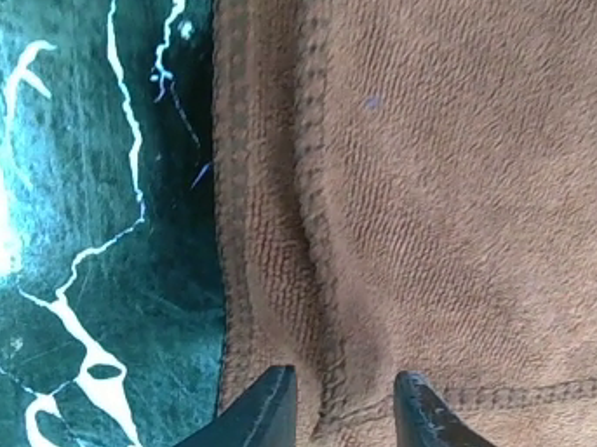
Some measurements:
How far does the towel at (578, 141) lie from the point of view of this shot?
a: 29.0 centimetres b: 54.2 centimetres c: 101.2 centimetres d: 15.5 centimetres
d: 15.5 centimetres
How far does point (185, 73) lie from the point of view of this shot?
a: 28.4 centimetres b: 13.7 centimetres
b: 13.7 centimetres
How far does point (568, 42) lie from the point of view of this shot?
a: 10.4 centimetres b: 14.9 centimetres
b: 14.9 centimetres
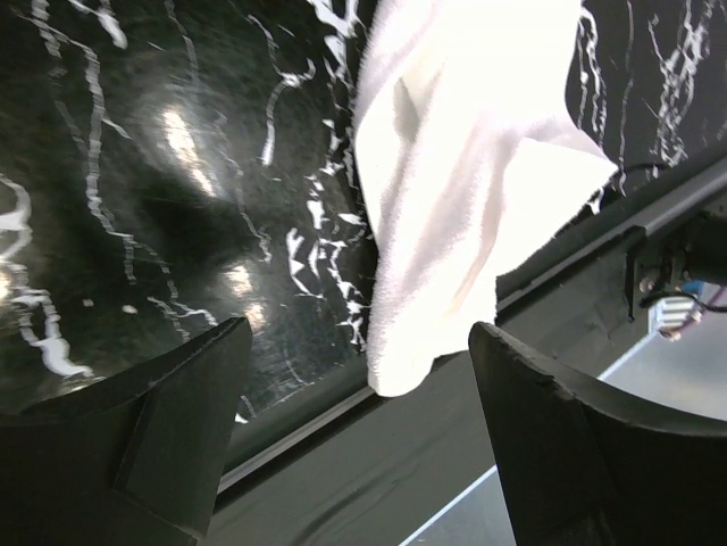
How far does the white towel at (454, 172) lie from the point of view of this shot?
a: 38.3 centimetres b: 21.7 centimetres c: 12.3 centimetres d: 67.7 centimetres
b: 21.7 centimetres
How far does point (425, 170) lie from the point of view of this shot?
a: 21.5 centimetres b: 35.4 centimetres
a: 21.5 centimetres
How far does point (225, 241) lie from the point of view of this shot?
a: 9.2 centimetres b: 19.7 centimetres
b: 19.7 centimetres
